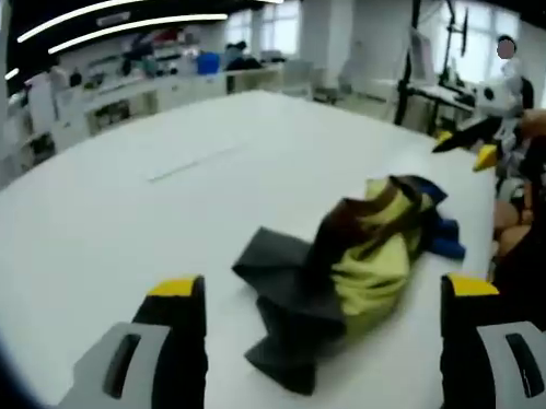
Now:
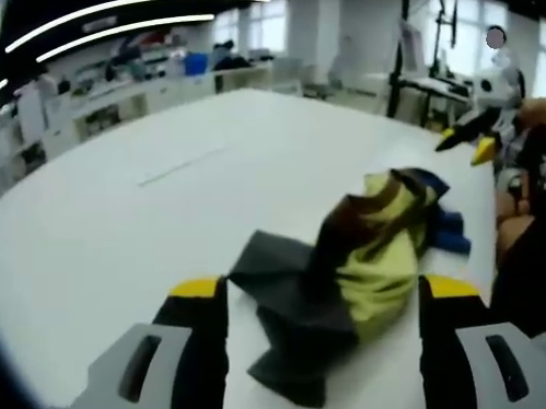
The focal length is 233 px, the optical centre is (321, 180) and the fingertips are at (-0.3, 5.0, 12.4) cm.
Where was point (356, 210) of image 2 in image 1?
[353, 212]
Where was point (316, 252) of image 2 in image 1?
[314, 249]
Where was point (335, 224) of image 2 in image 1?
[332, 225]
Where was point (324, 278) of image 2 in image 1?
[320, 273]
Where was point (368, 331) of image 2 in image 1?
[358, 325]
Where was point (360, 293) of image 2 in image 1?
[352, 289]
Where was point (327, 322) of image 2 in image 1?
[321, 312]
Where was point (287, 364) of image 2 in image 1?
[282, 350]
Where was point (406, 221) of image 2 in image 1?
[401, 225]
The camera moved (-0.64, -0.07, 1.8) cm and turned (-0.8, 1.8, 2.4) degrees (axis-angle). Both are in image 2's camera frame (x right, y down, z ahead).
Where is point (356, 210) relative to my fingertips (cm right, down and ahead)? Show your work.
Same point in image 1: (353, 212)
Lens distortion: small
Corrected for the turn = (353, 212) rotated by (0.8, -1.8, -2.4) degrees = (347, 207)
Disparity in x = 347 - 356 = -9 px, too small to triangulate
Estimated depth: about 20.3 cm
Right of the camera = (x - centre x) * depth / focal length = (356 - 321) * 20.3 / 233 = 3.0 cm
Down from the camera = (y - centre y) * depth / focal length = (210 - 180) * 20.3 / 233 = 2.6 cm
Offset = (right, down, depth) - fingertips = (3.0, 2.6, 20.3) - (-0.3, 5.0, 12.4) = (3.3, -2.4, 7.9) cm
Between the fingers? no
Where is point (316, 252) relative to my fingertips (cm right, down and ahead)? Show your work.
Same point in image 1: (314, 249)
Lens distortion: small
Corrected for the turn = (314, 249) rotated by (0.8, -1.8, -2.4) degrees = (310, 246)
Disparity in x = 310 - 316 = -6 px, too small to triangulate
Estimated depth: about 19.7 cm
Right of the camera: about -0.4 cm
Down from the camera: about 6.3 cm
Offset = (right, down, depth) - fingertips = (-0.4, 6.3, 19.7) - (-0.3, 5.0, 12.4) = (-0.1, 1.3, 7.3) cm
Between the fingers? no
